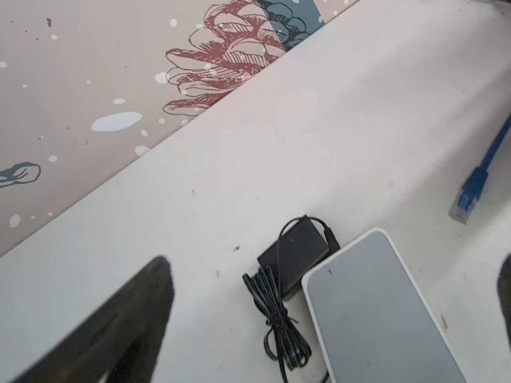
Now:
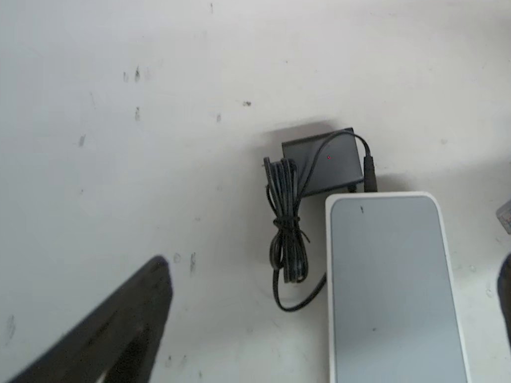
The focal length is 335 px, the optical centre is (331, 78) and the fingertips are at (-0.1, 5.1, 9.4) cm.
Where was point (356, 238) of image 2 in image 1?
[332, 298]
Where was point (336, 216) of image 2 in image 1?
[312, 289]
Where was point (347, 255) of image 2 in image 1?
[329, 316]
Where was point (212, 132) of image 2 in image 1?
[215, 287]
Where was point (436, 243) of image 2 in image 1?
[396, 265]
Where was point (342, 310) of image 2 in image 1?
[337, 362]
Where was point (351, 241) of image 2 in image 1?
[330, 303]
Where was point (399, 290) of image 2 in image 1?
[376, 318]
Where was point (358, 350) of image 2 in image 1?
out of view
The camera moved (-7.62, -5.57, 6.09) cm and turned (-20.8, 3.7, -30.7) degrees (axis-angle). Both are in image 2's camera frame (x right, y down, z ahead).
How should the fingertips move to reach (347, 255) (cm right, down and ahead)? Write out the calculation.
In image 1: (329, 316)
Lens distortion: small
Without the rotation = (329, 316) rotated by (20.8, -3.7, 30.7) degrees = (235, 138)
Parallax in y = 138 − 255 = -117 px
Pixels from centre = 138 − 78 = 60 px
Depth = (focal length × move down − pixels from centre × move ahead) / parallax = (335 × (-5.57) − 60 × 6.09) / (-117) = (-1865.95 − 365.4) / (-117) = -2231.35 / (-117) = 19.1 cm
Right of the camera ≈ 0.9 cm
Down from the camera ≈ 9.5 cm
Offset = (right, down, depth) − fingertips = (0.9, 9.5, 19.1) − (-0.1, 5.1, 9.4) = (1.0, 4.4, 9.7) cm
Between the fingers? no
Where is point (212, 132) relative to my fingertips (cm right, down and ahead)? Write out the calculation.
In image 1: (215, 287)
Lens distortion: small, but non-square pixels can throw off triangulation
Depth by eye ≈ 25.6 cm
Right of the camera ≈ -9.1 cm
Down from the camera ≈ 3.8 cm
Offset = (right, down, depth) − fingertips = (-9.1, 3.8, 25.6) − (-0.1, 5.1, 9.4) = (-9.0, -1.3, 16.2) cm
Between the fingers? no
